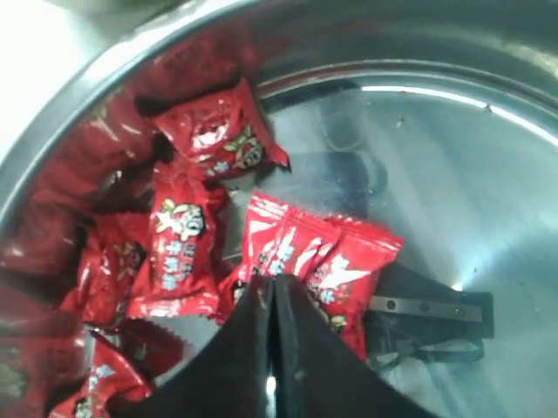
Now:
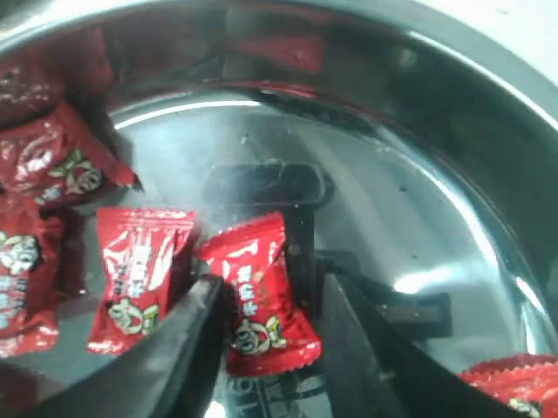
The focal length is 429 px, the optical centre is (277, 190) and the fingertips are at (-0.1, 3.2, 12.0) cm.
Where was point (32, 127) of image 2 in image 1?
[206, 102]
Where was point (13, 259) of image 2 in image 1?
[183, 227]
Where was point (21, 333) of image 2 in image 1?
[185, 296]
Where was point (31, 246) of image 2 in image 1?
[198, 216]
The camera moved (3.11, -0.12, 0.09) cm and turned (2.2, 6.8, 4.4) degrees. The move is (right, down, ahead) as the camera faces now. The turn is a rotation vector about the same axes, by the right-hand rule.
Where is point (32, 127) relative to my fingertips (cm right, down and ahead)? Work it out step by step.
In image 1: (206, 102)
Lens distortion: small
With the camera's turn undone = (206, 102) rotated by (-2.2, -6.8, -4.4) degrees = (147, 125)
Disparity in x = 147 - 32 = 115 px
Pixels from centre = 147 - 277 = -130 px
Depth = (focal length × move right - pixels from centre × move ahead) / disparity = (429 × 3.11 - (-130) × 0.09) / 115 = (1334.19 - (-11.7)) / 115 = 1345.89 / 115 = 11.7 cm
Right of the camera = (x - centre x) × depth / focal length = (32 - 277) × 11.7 / 429 = -6.7 cm
Down from the camera = (y - centre y) × depth / focal length = (127 - 190) × 11.7 / 429 = -1.7 cm
Offset = (right, down, depth) - fingertips = (-6.7, -1.7, 11.7) - (-0.1, 3.2, 12.0) = (-6.6, -4.9, -0.3) cm
Between the fingers? no
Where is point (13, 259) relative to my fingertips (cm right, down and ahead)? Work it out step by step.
In image 1: (183, 227)
Lens distortion: small
With the camera's turn undone = (183, 227) rotated by (-2.2, -6.8, -4.4) degrees = (131, 255)
Disparity in x = 131 - 13 = 118 px
Pixels from centre = 131 - 277 = -146 px
Depth = (focal length × move right - pixels from centre × move ahead) / disparity = (429 × 3.11 - (-146) × 0.09) / 118 = (1334.19 - (-13.14)) / 118 = 1347.33 / 118 = 11.4 cm
Right of the camera = (x - centre x) × depth / focal length = (13 - 277) × 11.4 / 429 = -7.0 cm
Down from the camera = (y - centre y) × depth / focal length = (259 - 190) × 11.4 / 429 = 1.8 cm
Offset = (right, down, depth) - fingertips = (-7.0, 1.8, 11.4) - (-0.1, 3.2, 12.0) = (-6.9, -1.4, -0.6) cm
Between the fingers? no
